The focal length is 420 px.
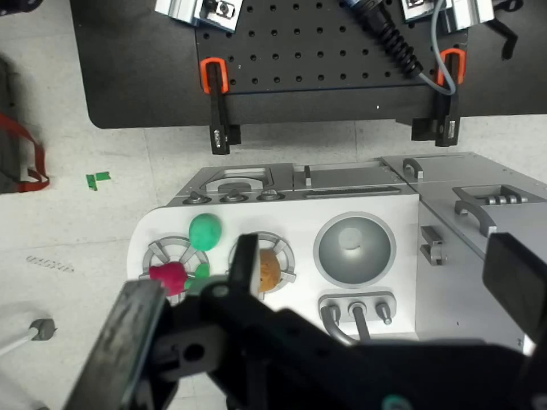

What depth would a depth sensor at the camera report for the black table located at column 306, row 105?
0.718 m

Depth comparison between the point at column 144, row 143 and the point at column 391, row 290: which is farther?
the point at column 144, row 143

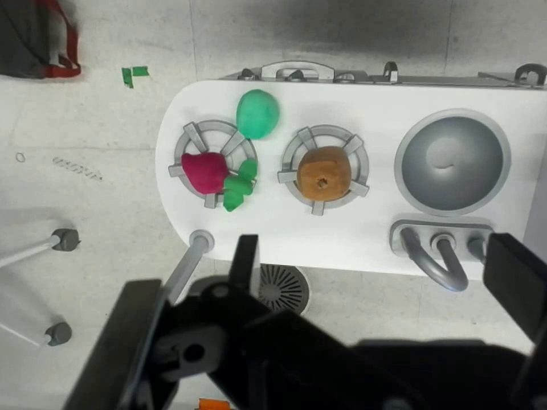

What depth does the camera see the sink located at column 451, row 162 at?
0.610 m

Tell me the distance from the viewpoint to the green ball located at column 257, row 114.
0.570 m

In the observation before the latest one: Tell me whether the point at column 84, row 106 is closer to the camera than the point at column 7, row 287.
yes

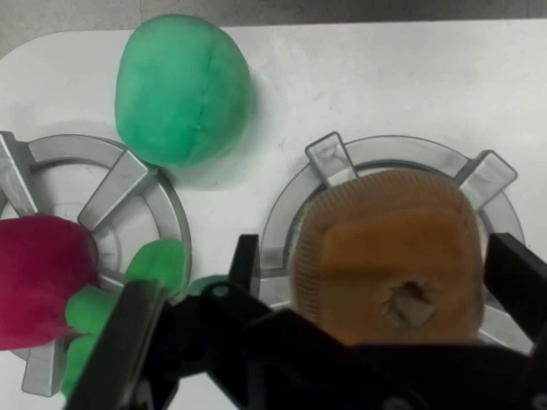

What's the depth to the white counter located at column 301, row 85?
0.227 m

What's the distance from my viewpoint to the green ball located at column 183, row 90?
0.179 m

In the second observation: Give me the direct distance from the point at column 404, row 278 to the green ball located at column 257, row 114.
0.843 m

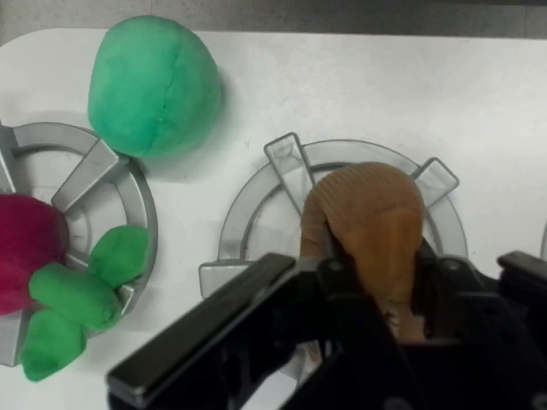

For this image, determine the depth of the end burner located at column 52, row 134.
0.265 m

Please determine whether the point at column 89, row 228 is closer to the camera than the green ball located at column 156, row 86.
no

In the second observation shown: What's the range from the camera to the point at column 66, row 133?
1.233 m

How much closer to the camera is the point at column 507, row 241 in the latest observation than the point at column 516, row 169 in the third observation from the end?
0.365 m

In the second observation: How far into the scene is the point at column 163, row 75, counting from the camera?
1.117 m

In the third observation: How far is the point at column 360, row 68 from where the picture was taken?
0.222 m

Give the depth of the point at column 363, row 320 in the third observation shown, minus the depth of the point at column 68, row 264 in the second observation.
-1.265 m

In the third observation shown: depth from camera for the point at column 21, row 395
0.261 m

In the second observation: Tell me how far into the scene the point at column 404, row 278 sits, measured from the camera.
1.222 m

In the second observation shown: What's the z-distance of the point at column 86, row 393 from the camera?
0.082 m

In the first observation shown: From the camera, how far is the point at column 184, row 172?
1.286 m

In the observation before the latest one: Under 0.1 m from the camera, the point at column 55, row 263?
no

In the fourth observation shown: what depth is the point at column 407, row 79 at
0.229 m

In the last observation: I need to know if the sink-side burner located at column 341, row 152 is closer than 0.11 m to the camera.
no

